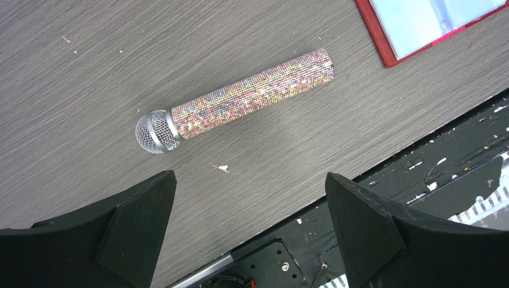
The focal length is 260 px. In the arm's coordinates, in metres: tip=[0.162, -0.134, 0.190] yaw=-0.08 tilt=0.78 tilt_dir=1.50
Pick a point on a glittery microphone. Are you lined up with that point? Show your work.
Glittery microphone: at (167, 126)
Spot straight below the gripper: (251, 146)
Offset right in the picture ≈ -0.091 m
Offset up in the picture ≈ 0.026 m
Picture right, in the arm's axes = (cos(yaw), sin(yaw)) = (cos(-0.08), sin(-0.08)) = (0.997, -0.080)
Picture up, in the arm's axes = (-sin(yaw), cos(yaw)) = (0.080, 0.997)
Move = offset right × picture right + offset up × picture up = -0.091 × (0.997, -0.080) + 0.026 × (0.080, 0.997) = (-0.089, 0.033) m
Target = tip + move = (0.162, -0.134) + (-0.089, 0.033) = (0.073, -0.101) m
Distance to move = √((-0.089)² + 0.033²) = 0.095 m
Lined up (within 0.02 m)? 0.095 ≥ 0.02, so no
